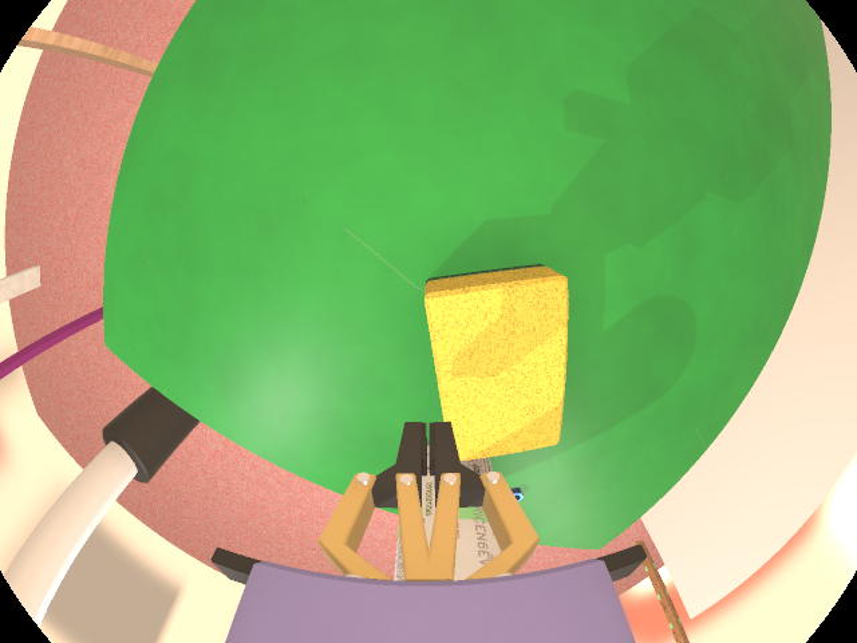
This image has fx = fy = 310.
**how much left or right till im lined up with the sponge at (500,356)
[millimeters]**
35 right

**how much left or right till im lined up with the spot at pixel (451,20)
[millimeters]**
14 right

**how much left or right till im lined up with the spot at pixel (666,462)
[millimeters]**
245 right

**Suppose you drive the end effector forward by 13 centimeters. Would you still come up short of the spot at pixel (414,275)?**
Nope

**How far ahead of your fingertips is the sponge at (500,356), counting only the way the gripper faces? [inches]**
0.9

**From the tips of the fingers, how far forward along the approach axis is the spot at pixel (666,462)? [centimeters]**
5.5

